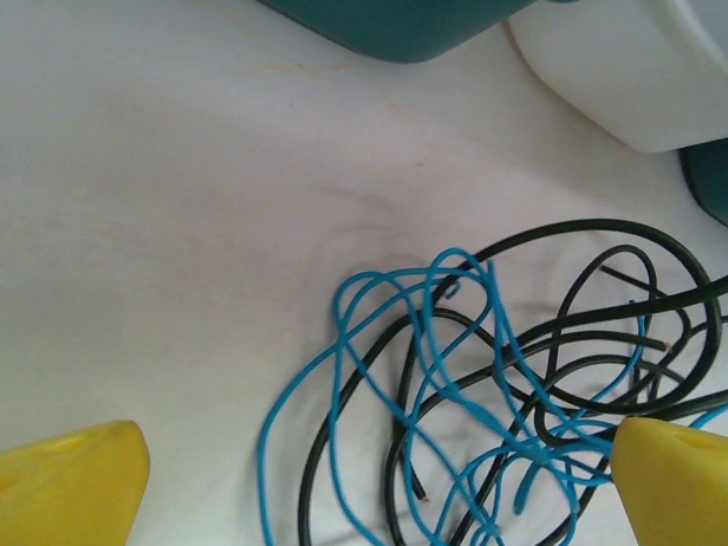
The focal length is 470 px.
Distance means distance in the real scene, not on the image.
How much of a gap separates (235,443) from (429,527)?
7.3 cm

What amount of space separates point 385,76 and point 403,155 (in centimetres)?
2.8

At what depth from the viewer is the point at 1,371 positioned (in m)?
0.09

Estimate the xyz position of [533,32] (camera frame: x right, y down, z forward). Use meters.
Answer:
(0.069, -0.098, 0.186)

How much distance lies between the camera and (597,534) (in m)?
0.20

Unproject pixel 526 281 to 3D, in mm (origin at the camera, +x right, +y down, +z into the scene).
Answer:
(67, 4, 189)

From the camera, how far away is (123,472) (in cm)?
8.8

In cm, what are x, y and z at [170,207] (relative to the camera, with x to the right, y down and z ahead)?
(-4.8, -1.6, 11.6)

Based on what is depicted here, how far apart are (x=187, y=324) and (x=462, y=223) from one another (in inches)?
4.06

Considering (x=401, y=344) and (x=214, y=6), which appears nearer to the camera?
(x=214, y=6)

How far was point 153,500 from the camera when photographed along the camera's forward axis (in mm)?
107

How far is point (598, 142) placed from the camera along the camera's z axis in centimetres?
23.2

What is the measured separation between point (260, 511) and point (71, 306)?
0.222 ft

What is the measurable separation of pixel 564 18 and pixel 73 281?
18.6 centimetres

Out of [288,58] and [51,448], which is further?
[288,58]

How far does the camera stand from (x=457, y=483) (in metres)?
0.15

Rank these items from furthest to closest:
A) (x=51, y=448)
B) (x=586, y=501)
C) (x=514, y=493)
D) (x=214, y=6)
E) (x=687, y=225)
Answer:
(x=687, y=225), (x=586, y=501), (x=514, y=493), (x=214, y=6), (x=51, y=448)

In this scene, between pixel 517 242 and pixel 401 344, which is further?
pixel 517 242

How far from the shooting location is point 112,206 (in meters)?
0.11

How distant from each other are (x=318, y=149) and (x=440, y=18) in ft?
0.16

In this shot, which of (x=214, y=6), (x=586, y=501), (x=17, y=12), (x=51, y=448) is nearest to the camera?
(x=51, y=448)

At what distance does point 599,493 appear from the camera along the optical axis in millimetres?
202

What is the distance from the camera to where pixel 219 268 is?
0.12 m
